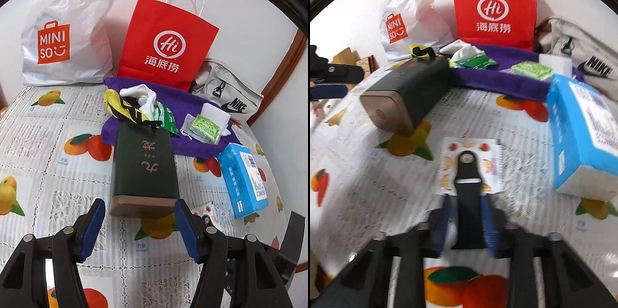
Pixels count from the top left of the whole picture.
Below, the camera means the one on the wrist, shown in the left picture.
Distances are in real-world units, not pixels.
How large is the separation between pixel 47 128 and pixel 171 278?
32.6 centimetres

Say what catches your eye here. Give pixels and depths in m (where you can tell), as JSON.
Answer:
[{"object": "green packet", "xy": [165, 116], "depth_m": 0.304}, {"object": "white sock", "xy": [144, 97], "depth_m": 0.300}, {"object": "white Miniso bag", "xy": [64, 45]}, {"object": "green pouch", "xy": [205, 125], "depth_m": 0.329}, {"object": "dark green box", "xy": [144, 165], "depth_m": 0.170}, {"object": "purple towel", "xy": [189, 104], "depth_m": 0.431}]

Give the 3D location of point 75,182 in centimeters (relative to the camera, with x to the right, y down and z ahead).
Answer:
(-11.2, 4.0, 18.5)

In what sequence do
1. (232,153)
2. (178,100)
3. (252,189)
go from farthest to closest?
(178,100)
(232,153)
(252,189)

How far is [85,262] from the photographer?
0.13 meters

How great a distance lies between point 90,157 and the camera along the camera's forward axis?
217 millimetres

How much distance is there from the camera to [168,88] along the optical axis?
1.273ft

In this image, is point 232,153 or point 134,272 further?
point 232,153

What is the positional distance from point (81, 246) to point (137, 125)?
0.575 feet

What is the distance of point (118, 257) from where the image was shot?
0.481ft

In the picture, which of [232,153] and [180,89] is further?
[180,89]

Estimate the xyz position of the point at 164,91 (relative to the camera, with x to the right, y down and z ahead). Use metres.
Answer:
(0.031, -0.178, 0.389)

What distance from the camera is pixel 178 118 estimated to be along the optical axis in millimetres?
365

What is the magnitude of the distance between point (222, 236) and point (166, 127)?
0.762 feet

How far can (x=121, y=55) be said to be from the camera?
0.34m

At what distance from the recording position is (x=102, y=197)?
0.19 metres

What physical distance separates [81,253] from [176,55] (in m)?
0.44

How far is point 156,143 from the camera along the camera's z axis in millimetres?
198
